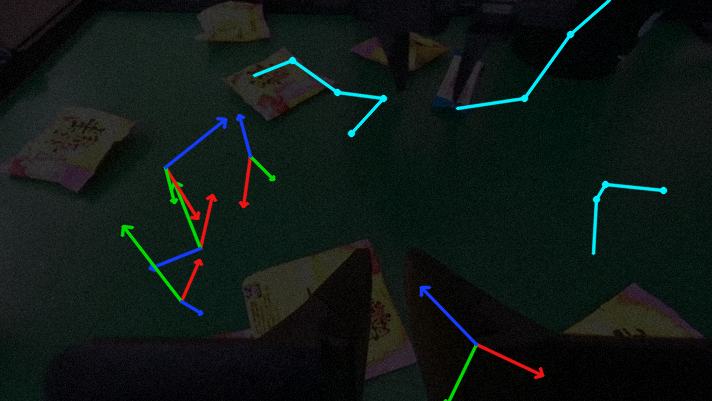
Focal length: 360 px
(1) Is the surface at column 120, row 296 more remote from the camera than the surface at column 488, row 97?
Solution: No.
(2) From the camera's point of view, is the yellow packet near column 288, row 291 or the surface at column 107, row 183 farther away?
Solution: Farther: the surface at column 107, row 183
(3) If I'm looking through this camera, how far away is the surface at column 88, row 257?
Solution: That's 239 mm.
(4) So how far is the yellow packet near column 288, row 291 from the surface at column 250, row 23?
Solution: I'd say 326 mm.
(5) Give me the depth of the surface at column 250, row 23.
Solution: Around 402 mm.
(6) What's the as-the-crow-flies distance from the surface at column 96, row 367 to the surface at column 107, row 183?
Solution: It's about 299 mm.
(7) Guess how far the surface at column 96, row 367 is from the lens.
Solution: 35 mm.
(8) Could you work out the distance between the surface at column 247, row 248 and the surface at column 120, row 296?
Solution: Around 81 mm, point to point.
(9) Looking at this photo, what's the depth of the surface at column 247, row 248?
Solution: It's roughly 242 mm from the lens.
